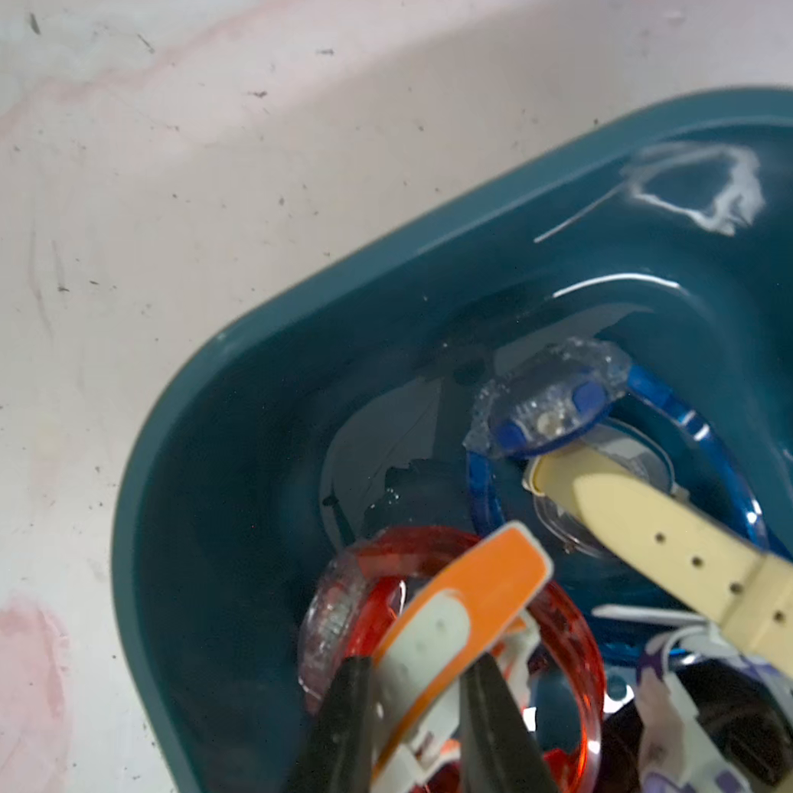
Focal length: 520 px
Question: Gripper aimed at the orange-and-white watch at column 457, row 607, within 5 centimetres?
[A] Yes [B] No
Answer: A

